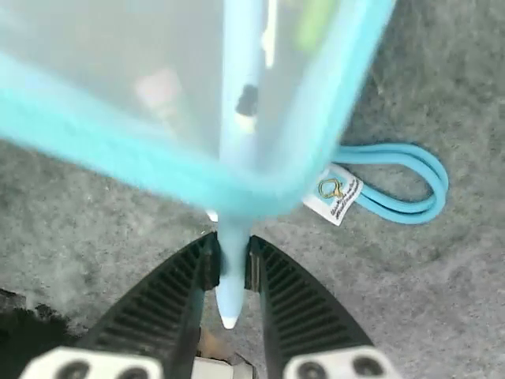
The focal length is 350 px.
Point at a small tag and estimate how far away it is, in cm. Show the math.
Position in the image: (337, 189)
Edges: (320, 214), (348, 172)
Size in pixels = √((348 − 320)² + (214 − 172)²) = 50 px
Real size ≈ 3.0 cm
Distance from the camera = focal length × real size / size in pixels = 350 × 3.0 / 50 = 21.0 cm
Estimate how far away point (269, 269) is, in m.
0.114
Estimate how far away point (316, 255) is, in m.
0.228
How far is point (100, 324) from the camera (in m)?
0.085
